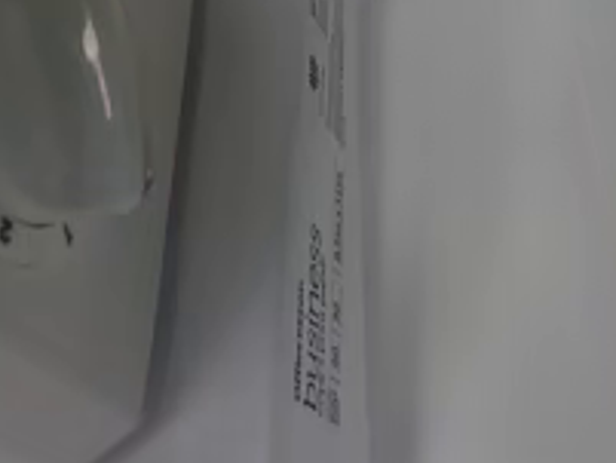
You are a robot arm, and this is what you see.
The surface at (415, 44) lies at roughly 26.4 cm from the camera.
The image puts the surface at (458, 381) at a depth of 22.4 cm.
The estimated depth of the surface at (427, 62) from the camera is 26.1 cm.
From where the picture was taken, the surface at (366, 72) is about 26.4 cm away.
